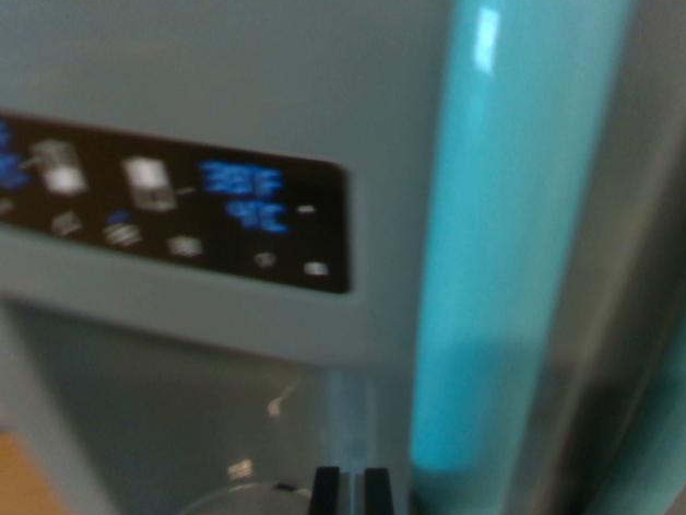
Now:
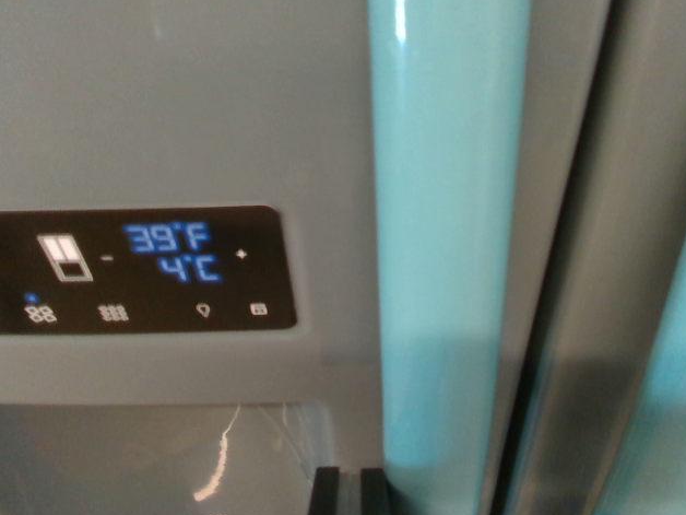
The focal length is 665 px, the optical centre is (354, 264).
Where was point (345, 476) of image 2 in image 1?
on the gripper
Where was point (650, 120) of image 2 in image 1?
out of view
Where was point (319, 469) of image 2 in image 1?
on the gripper
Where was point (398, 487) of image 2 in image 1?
moved
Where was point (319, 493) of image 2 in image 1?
on the gripper
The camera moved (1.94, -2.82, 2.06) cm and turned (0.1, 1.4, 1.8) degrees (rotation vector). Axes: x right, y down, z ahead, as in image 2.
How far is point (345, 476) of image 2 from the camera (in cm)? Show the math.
Match in image 1: it moves with the camera, so can't triangulate
Depth by eye ~ 14.5 cm
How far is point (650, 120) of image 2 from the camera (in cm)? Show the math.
Match in image 1: out of view, so can't triangulate
Depth by eye ~ 10.9 cm
